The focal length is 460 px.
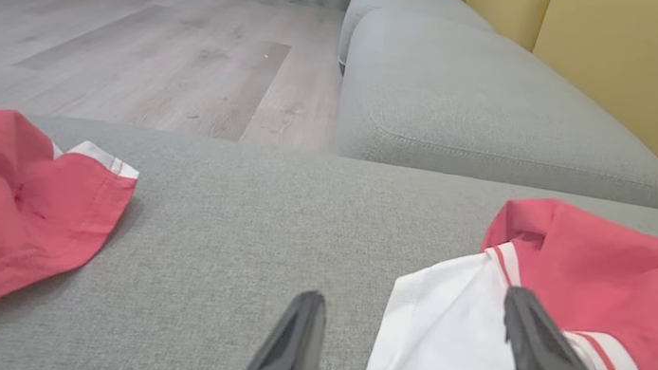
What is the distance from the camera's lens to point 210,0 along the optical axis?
10.218 ft

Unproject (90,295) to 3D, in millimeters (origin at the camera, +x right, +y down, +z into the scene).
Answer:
(-121, 57, 253)

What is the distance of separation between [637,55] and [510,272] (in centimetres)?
99.4

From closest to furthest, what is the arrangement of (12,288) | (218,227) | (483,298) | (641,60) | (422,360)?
(422,360) → (483,298) → (12,288) → (218,227) → (641,60)

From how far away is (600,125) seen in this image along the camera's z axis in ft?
2.633

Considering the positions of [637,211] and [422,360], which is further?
[637,211]

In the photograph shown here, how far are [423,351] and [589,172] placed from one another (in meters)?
0.596

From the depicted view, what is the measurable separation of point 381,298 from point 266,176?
0.168m

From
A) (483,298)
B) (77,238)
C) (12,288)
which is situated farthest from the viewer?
(77,238)

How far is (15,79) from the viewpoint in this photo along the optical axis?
5.044ft

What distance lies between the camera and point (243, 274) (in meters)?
0.277

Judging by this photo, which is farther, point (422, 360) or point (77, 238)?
point (77, 238)

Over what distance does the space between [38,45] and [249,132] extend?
0.919 m

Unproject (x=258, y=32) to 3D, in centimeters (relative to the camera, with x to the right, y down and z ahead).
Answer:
(-34.1, -75.9, 259.9)

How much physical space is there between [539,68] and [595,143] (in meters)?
0.484

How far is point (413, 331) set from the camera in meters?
0.222

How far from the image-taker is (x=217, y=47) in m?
2.192

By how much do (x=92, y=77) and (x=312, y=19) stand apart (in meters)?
1.808

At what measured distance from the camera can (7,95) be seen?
1.433 m

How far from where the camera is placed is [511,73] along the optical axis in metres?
0.982

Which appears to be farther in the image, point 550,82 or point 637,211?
point 550,82

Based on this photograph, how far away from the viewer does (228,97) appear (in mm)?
1672

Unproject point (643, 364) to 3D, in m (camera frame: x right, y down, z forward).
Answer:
(0.120, 0.067, 0.152)
